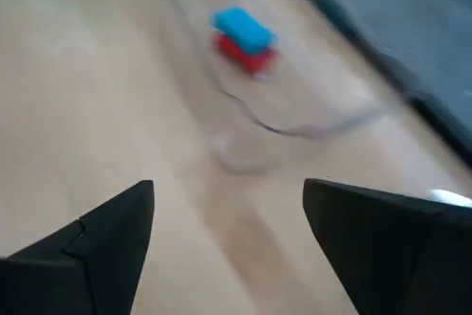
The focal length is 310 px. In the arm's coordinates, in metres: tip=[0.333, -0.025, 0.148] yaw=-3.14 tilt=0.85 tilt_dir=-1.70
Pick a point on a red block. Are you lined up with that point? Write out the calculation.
Red block: pixel (254, 62)
Going straight down, the gripper lands at: (186, 254)
Error right in the image ≈ 0.065 m
Error up in the image ≈ 0.193 m
Image right, in the arm's axes = (cos(yaw), sin(yaw)) = (cos(-3.14), sin(-3.14)) = (-1.000, -0.002)
Image up, in the arm's axes = (-sin(yaw), cos(yaw)) = (0.002, -1.000)
Move = error right · image right + error up · image up = 0.065 · (-1.000, -0.002) + 0.193 · (0.002, -1.000) = (-0.065, -0.193) m
New position = tip + move = (0.333, -0.025) + (-0.065, -0.193) = (0.268, -0.218) m
Distance to move = √((-0.065)² + (-0.193)²) = 0.204 m
Lined up (within 0.02 m)? 0.204 ≥ 0.02, so no
